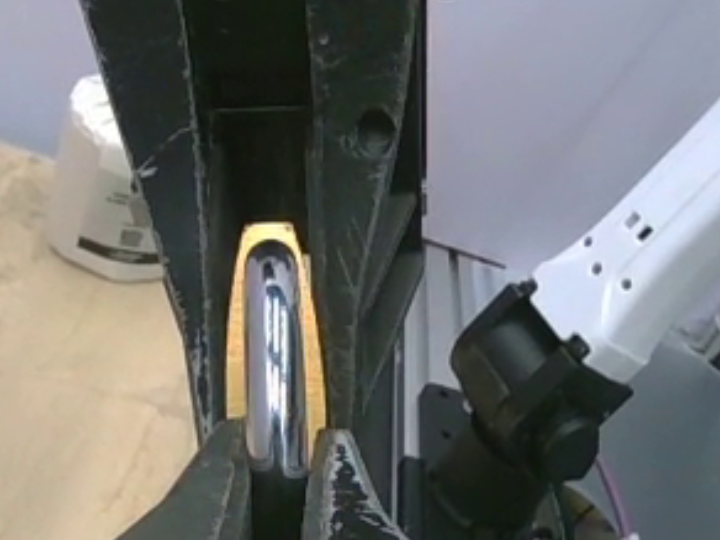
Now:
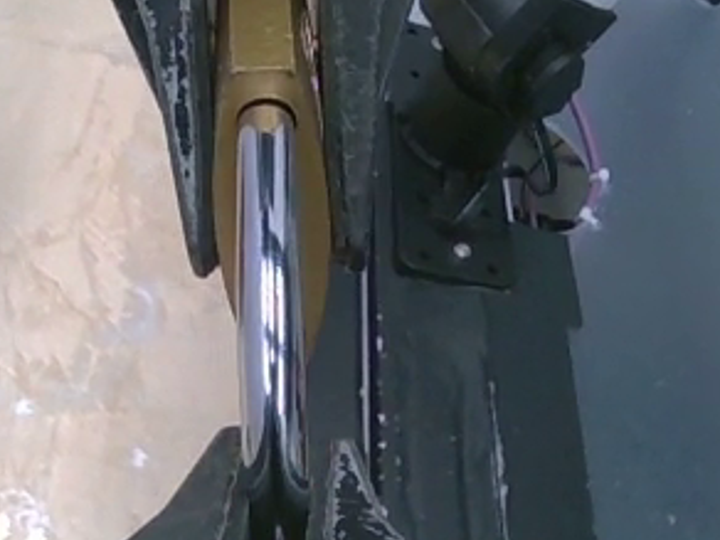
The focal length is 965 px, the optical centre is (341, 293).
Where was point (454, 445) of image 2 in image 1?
out of view
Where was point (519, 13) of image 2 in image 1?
[535, 375]
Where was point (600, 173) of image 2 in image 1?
[630, 538]
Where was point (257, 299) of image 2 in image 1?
moved
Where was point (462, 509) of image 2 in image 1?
out of view
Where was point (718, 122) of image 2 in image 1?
out of view
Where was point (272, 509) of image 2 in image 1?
on the gripper
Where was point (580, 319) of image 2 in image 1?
out of view
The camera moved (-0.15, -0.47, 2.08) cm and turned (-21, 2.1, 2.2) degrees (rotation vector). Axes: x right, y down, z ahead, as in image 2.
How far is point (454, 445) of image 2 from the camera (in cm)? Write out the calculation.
In image 1: out of view, so can't triangulate
Depth by eye ≈ 47.3 cm
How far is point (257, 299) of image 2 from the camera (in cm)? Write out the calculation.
In image 1: it moved, so can't triangulate
Depth by eye ≈ 12.1 cm
